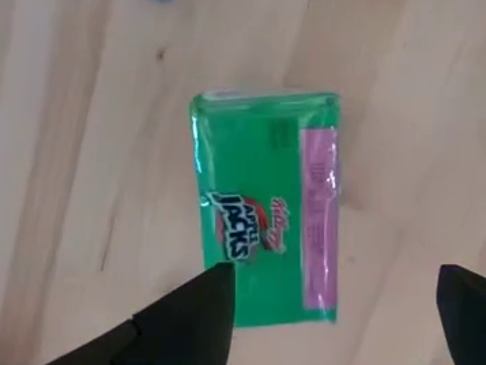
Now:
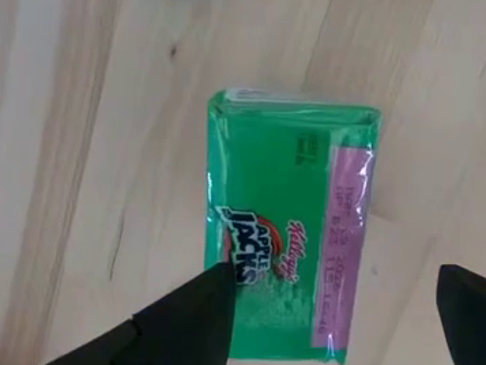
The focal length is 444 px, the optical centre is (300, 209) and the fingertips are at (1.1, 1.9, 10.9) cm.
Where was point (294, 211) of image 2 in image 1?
[275, 189]
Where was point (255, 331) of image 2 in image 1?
[250, 300]
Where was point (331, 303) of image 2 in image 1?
[317, 266]
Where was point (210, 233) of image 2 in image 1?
[205, 219]
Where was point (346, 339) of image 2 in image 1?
[335, 299]
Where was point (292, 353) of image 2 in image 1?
[285, 316]
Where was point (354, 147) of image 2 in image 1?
[320, 128]
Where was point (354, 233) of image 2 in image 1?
[329, 202]
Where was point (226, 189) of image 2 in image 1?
[214, 177]
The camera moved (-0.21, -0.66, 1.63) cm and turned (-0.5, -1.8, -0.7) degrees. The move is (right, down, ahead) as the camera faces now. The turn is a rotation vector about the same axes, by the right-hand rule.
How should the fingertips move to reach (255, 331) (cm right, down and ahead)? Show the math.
Same point in image 1: (250, 300)
Lens distortion: small
With the camera's turn undone = (250, 300) rotated by (0.5, 1.8, 0.7) degrees = (263, 295)
Parallax in y = 295 - 331 = -36 px
Pixels from centre = 295 - 209 = 86 px
Depth = (focal length × move down - pixels from centre × move ahead) / parallax = (444 × (-0.66) - 86 × 1.63) / (-36) = (-293.04 - 140.18) / (-36) = -433.22 / (-36) = 12.0 cm
Right of the camera = (x - centre x) × depth / focal length = (255 - 300) × 12.0 / 444 = -1.2 cm
Down from the camera = (y - centre y) × depth / focal length = (331 - 209) × 12.0 / 444 = 3.3 cm
From the fingertips = (right, down, depth) - fingertips = (-1.2, 3.3, 12.0) - (1.1, 1.9, 10.9) = (-2.3, 1.4, 1.1) cm
If I closed now, would that point be between the fingertips? maybe
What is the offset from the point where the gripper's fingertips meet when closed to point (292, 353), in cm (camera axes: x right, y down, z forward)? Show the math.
Same point in image 1: (285, 316)
Lens distortion: small
With the camera's turn undone = (285, 316) rotated by (0.5, 1.8, 0.7) degrees = (298, 312)
Parallax in y = 312 - 353 = -41 px
Pixels from centre = 312 - 209 = 103 px
Depth = (focal length × move down - pixels from centre × move ahead) / parallax = (444 × (-0.66) - 103 × 1.63) / (-41) = (-293.04 - 167.89) / (-41) = -460.93 / (-41) = 11.2 cm
Right of the camera = (x - centre x) × depth / focal length = (292 - 300) × 11.2 / 444 = -0.2 cm
Down from the camera = (y - centre y) × depth / focal length = (353 - 209) × 11.2 / 444 = 3.6 cm
From the fingertips = (right, down, depth) - fingertips = (-0.2, 3.6, 11.2) - (1.1, 1.9, 10.9) = (-1.3, 1.7, 0.3) cm
If I closed now, would that point be between the fingertips? maybe
